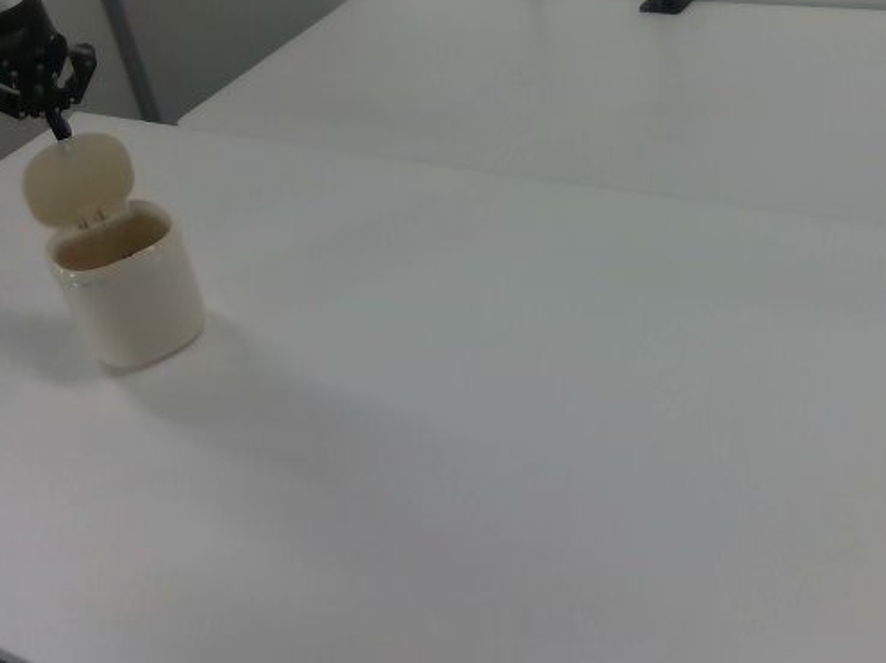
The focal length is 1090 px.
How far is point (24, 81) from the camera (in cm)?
108.3
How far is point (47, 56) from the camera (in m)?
1.08
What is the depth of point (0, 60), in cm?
104.1
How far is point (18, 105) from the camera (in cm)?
110.9
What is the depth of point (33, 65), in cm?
108.2
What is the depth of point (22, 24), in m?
1.03
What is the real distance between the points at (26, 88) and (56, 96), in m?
0.03
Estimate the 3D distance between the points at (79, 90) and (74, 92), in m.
0.006
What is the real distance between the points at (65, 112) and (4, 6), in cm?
15.9
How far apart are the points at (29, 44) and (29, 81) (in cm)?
6.3
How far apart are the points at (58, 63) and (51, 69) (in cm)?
0.9
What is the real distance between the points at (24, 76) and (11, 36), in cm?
6.5
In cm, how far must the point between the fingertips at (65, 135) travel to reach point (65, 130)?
1.9
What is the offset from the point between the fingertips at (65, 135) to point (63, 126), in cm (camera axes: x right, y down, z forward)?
0.6, -0.8, -2.1
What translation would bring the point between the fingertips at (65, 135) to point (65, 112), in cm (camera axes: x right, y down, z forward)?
1.1, -2.2, -2.7
